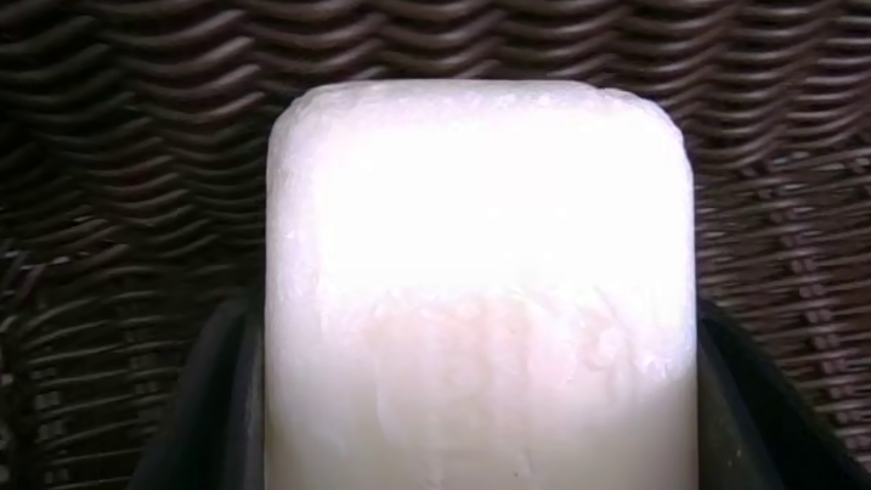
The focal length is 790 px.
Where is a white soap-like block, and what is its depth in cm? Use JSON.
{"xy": [484, 283], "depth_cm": 11.1}
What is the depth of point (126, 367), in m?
0.17
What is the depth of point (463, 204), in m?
0.11
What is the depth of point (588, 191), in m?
0.11
